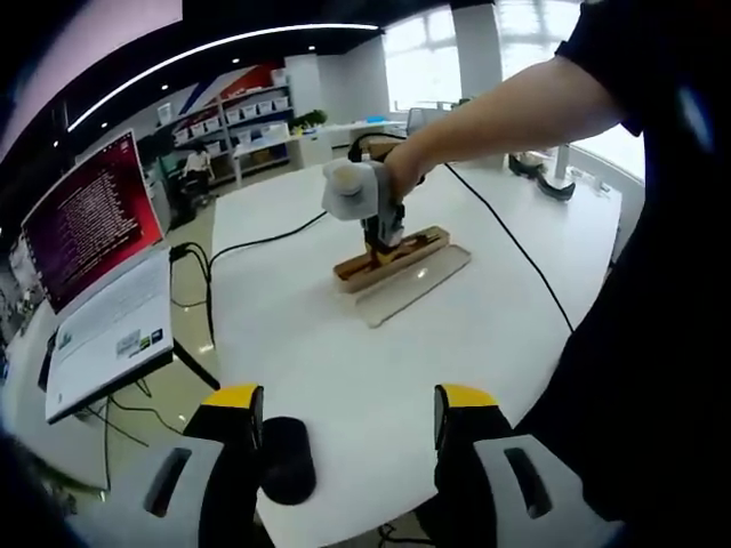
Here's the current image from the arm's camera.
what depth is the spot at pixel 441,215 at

56.0 centimeters

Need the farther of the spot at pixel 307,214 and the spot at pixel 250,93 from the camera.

the spot at pixel 250,93

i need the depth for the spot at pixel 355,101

363.0 centimeters

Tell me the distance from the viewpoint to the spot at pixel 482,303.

33.4 centimeters

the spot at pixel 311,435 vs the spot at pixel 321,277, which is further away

the spot at pixel 321,277

